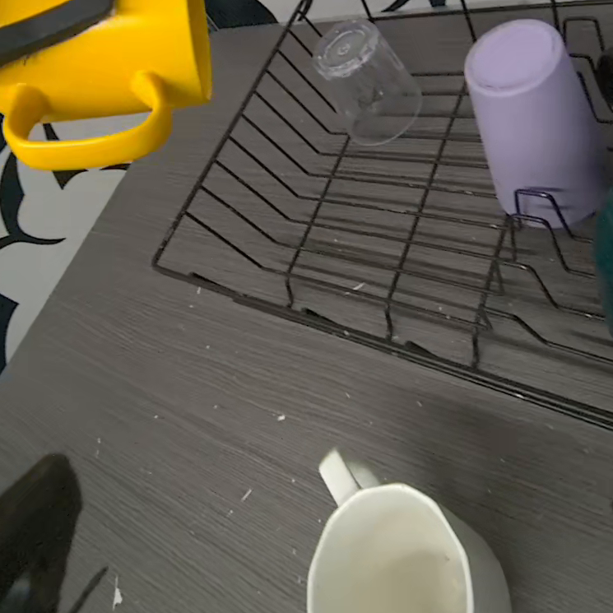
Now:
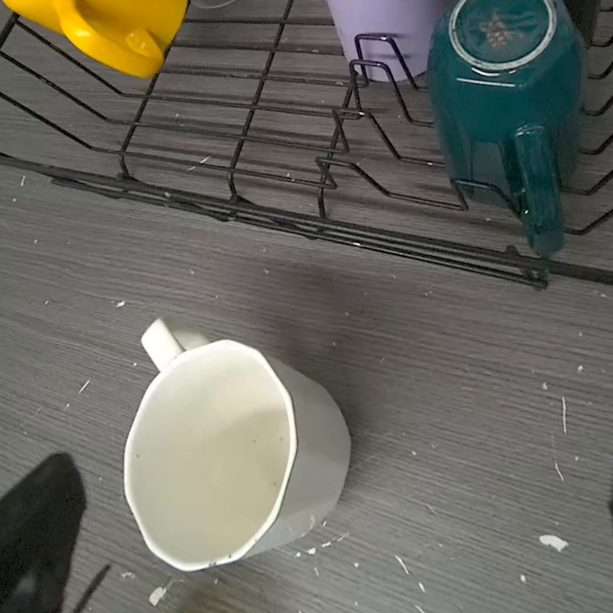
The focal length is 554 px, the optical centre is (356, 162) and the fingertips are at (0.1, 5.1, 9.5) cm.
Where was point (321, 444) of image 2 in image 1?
[489, 605]
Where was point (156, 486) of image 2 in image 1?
out of view
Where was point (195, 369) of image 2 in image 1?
[370, 506]
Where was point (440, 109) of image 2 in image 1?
[604, 272]
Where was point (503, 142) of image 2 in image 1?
out of view
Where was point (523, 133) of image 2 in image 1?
out of view
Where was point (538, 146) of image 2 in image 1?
out of view
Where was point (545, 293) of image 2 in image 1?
out of view
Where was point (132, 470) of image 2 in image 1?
[314, 604]
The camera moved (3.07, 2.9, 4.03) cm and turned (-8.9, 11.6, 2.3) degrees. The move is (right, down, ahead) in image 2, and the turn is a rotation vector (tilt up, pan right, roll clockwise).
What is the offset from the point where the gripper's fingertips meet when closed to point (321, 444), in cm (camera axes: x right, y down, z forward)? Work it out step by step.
Same point in image 1: (489, 605)
Lens distortion: small
Corrected for the turn = (489, 605) rotated by (8.9, -11.6, -2.3) degrees = (381, 466)
Disparity in x = 381 - 321 = 60 px
Pixels from centre = 381 - 356 = 25 px
Depth = (focal length * move right - pixels from centre * move ahead) / disparity = (554 * 3.07 - 25 * 4.03) / 60 = (1700.78 - 100.75) / 60 = 1600.03 / 60 = 26.7 cm
Right of the camera: about -1.6 cm
Down from the camera: about 12.7 cm
Offset = (right, down, depth) - fingertips = (-1.6, 12.7, 26.7) - (0.1, 5.1, 9.5) = (-1.7, 7.6, 17.2) cm
Between the fingers? no
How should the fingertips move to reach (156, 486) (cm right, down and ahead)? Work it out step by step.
Same point in image 1: out of view, so can't triangulate
Depth: about 25.5 cm
Right of the camera: about -9.1 cm
Down from the camera: about 13.9 cm
Offset = (right, down, depth) - fingertips = (-9.1, 13.9, 25.5) - (0.1, 5.1, 9.5) = (-9.2, 8.8, 16.0) cm
Between the fingers? no
